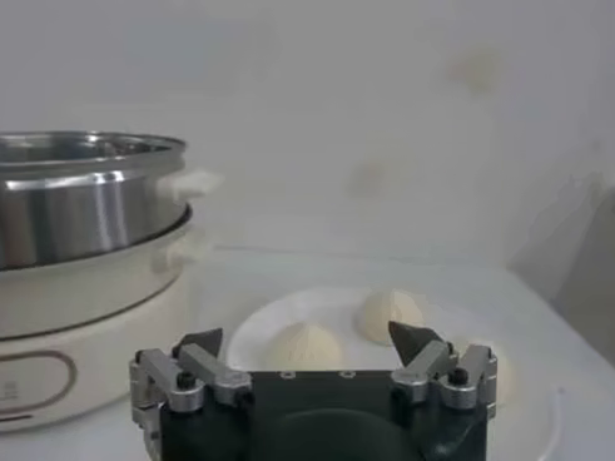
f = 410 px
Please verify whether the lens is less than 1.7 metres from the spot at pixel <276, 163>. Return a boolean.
true
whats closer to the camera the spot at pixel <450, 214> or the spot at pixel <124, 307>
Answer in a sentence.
Of the two, the spot at pixel <450, 214> and the spot at pixel <124, 307>, the one nearest the camera is the spot at pixel <124, 307>.
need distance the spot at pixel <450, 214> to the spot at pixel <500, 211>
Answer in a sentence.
The segment joining the spot at pixel <450, 214> and the spot at pixel <500, 211> has a length of 0.082 metres.
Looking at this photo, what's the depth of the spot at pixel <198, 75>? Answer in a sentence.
The distance from the camera to the spot at pixel <198, 75> is 0.689 metres.
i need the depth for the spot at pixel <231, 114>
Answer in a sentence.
Looking through the camera, the spot at pixel <231, 114> is about 0.701 metres away.
